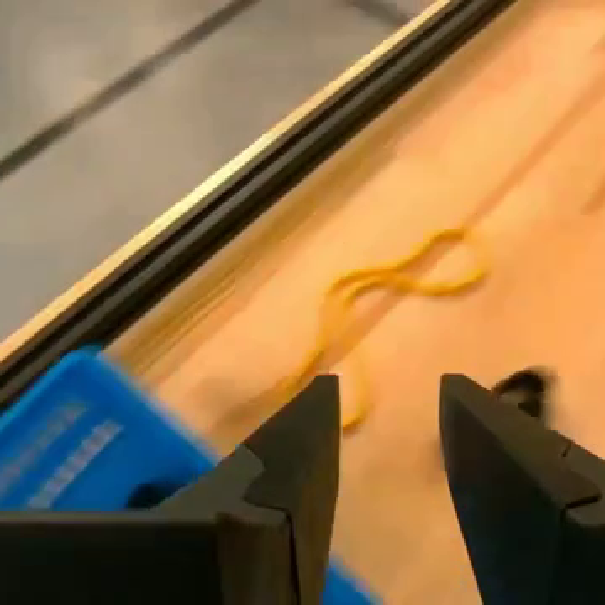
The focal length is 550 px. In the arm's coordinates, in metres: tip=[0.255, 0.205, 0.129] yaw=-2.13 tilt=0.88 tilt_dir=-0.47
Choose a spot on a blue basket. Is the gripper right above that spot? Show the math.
Blue basket: pixel (83, 442)
Going straight down, the gripper lands at: (408, 517)
Error right in the picture ≈ -0.136 m
Error up in the picture ≈ 0.028 m
Picture right, in the arm's axes = (cos(yaw), sin(yaw)) = (cos(-2.13), sin(-2.13)) = (-0.531, -0.848)
Picture up, in the arm's axes = (-sin(yaw), cos(yaw)) = (0.848, -0.531)
Move = error right · picture right + error up · picture up = -0.136 · (-0.531, -0.848) + 0.028 · (0.848, -0.531) = (0.096, 0.100) m
New position = tip + move = (0.255, 0.205) + (0.096, 0.100) = (0.351, 0.305) m
Distance to move = √(0.096² + 0.100²) = 0.139 m
Lined up (within 0.02 m)? 0.139 ≥ 0.02, so no
